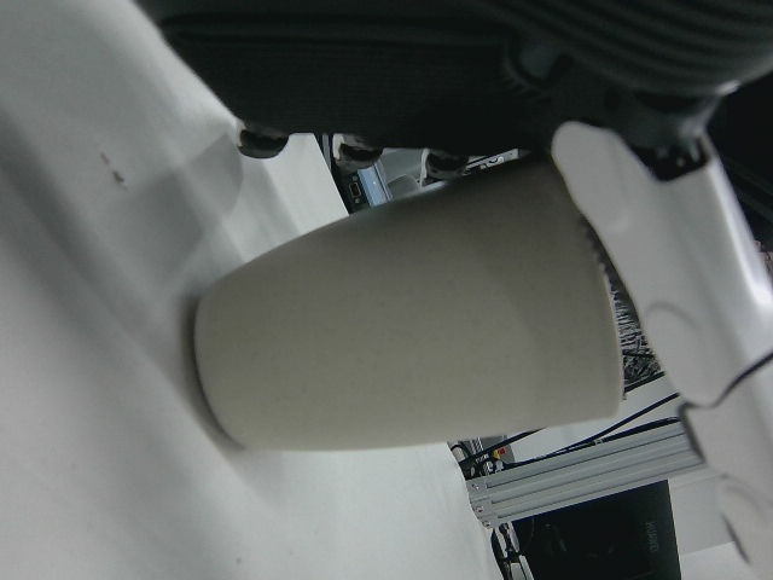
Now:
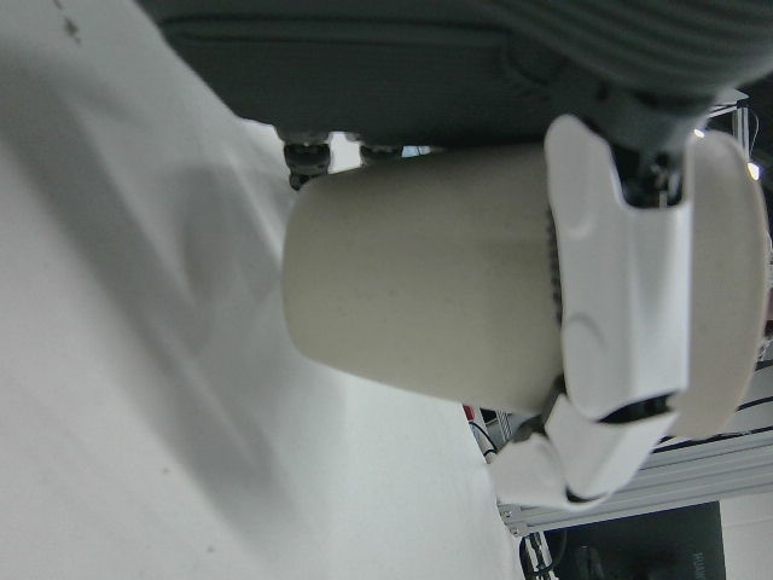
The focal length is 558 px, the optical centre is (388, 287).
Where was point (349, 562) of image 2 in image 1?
out of view
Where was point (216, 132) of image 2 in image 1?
[227, 220]
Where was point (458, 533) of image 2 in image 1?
[441, 537]
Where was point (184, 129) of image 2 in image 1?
[205, 230]
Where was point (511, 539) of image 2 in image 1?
[484, 531]
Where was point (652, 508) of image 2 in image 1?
[610, 491]
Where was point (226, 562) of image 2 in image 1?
out of view
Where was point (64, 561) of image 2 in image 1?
out of view
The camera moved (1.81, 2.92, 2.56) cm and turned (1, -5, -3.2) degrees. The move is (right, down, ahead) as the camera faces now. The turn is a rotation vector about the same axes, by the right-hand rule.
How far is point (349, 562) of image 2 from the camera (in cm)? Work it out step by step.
Match in image 1: out of view, so can't triangulate
Estimated depth ≈ 20.8 cm
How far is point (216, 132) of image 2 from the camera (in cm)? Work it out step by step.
Match in image 1: (227, 220)
Lens distortion: small
Without the rotation = (227, 220) rotated by (-1, 5, 3.2) degrees = (282, 224)
Parallax in y = 224 - 132 = 92 px
Pixels from centre = 224 - 287 = -63 px
Depth = (focal length · move down - pixels from centre · move ahead) / parallax = (558 · 2.92 - (-63) · 2.56) / 92 = (1629.36 - (-161.28)) / 92 = 1790.64 / 92 = 19.5 cm
